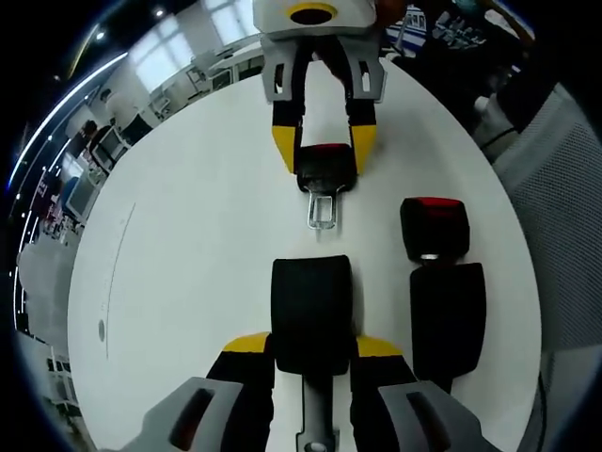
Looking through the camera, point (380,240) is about 0.146 m away.
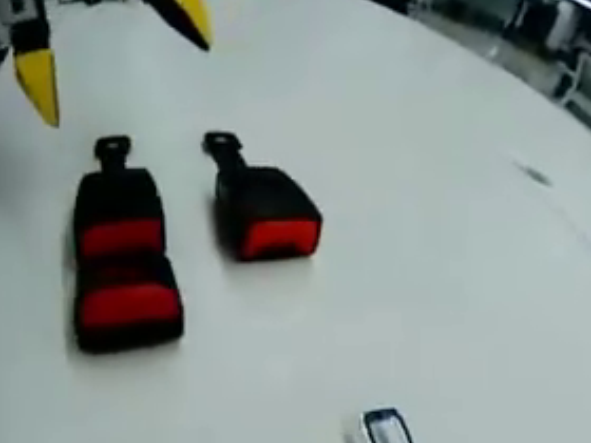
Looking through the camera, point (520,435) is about 0.203 m away.
